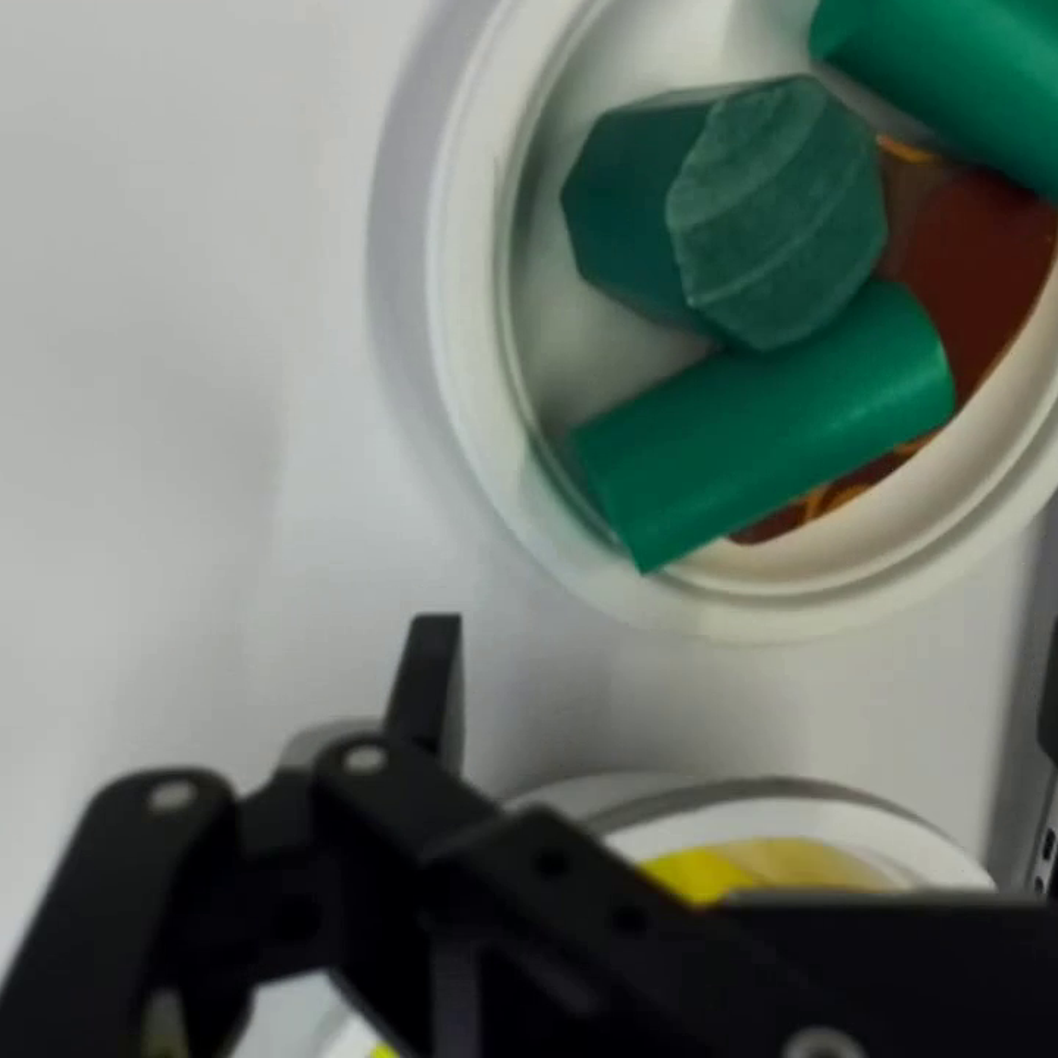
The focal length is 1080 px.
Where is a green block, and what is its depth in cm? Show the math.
Position in the image: (720, 196)
Opposite edges: (571, 243), (882, 200)
Size in pixels = √((882 - 571)² + (243 - 200)²) = 314 px
Physical size ≈ 5.0 cm
Distance = focal length × physical size / size in pixels = 1080 × 5.0 / 314 = 17.2 cm
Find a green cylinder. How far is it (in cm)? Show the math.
Position in the image: (753, 428)
Opposite edges: (600, 506), (936, 334)
Size in pixels = √((936 - 600)² + (506 - 334)²) = 377 px
Physical size ≈ 6.3 cm
Distance = focal length × physical size / size in pixels = 1080 × 6.3 / 377 = 18.0 cm
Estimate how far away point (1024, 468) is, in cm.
23.3
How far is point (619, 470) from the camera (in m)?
0.187
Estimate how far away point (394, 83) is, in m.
0.175
